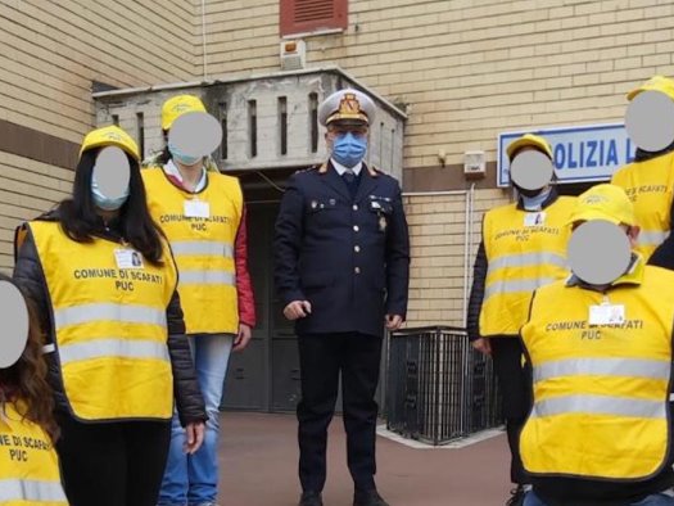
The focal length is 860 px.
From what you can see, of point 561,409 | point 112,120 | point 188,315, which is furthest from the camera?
point 112,120

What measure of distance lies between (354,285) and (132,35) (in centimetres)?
564

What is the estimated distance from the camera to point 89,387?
272 cm

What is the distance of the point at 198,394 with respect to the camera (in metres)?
3.03

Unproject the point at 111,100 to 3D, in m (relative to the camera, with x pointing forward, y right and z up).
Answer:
(8.20, -2.15, 1.45)

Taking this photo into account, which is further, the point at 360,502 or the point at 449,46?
the point at 449,46

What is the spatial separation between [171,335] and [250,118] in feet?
16.6

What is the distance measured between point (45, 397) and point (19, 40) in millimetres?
5838

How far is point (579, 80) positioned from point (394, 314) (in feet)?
15.0

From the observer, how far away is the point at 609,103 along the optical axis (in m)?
7.80

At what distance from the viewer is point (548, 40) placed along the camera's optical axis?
8.00m

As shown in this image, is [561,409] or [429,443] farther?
[429,443]

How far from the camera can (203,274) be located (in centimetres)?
371

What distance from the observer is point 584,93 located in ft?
25.9

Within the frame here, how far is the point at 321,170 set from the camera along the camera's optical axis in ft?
13.9

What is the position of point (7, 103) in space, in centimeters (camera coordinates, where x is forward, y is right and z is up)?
(721, -276, 125)

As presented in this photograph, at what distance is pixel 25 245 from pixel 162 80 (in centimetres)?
668

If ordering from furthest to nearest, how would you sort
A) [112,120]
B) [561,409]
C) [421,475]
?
[112,120] > [421,475] > [561,409]

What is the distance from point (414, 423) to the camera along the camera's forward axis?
7034 mm

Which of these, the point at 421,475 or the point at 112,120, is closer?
the point at 421,475

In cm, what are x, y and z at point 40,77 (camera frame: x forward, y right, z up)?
(758, -261, 154)

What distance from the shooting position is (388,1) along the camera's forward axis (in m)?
8.64

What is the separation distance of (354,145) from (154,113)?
4245mm
